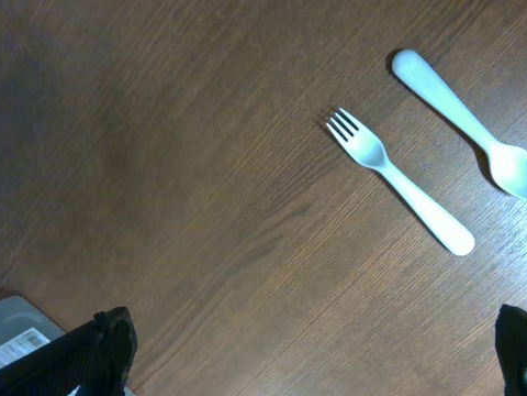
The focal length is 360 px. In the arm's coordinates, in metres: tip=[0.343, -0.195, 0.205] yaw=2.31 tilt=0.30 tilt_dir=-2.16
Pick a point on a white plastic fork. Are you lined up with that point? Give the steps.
White plastic fork: pixel (357, 139)
Spot straight below the gripper: (326, 203)
Gap right in the image ≈ 0.025 m
Gap up in the image ≈ 0.054 m
Image right, in the arm's axes = (cos(yaw), sin(yaw)) = (cos(2.31), sin(2.31)) = (-0.674, 0.739)
Image up, in the arm's axes = (-sin(yaw), cos(yaw)) = (-0.739, -0.674)
Move = gap right × image right + gap up × image up = 0.025 × (-0.674, 0.739) + 0.054 × (-0.739, -0.674) = (-0.057, -0.018) m
Goal = tip + move = (0.343, -0.195) + (-0.057, -0.018) = (0.286, -0.213) m
Length of the move = √((-0.057)² + (-0.018)²) = 0.060 m
Lined up (within 0.02 m)? 0.060 ≥ 0.02, so no
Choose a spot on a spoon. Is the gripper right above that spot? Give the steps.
Spoon: pixel (518, 174)
Spot straight below the gripper: (326, 203)
Gap right in the image ≈ 0.154 m
Gap up in the image ≈ 0.027 m
Image right, in the arm's axes = (cos(yaw), sin(yaw)) = (cos(2.31), sin(2.31)) = (-0.674, 0.739)
Image up, in the arm's axes = (-sin(yaw), cos(yaw)) = (-0.739, -0.674)
Move = gap right × image right + gap up × image up = 0.154 × (-0.674, 0.739) + 0.027 × (-0.739, -0.674) = (-0.124, 0.096) m
Goal = tip + move = (0.343, -0.195) + (-0.124, 0.096) = (0.219, -0.099) m
Length of the move = √((-0.124)² + 0.096²) = 0.157 m
Lined up (within 0.02 m)? 0.157 ≥ 0.02, so no
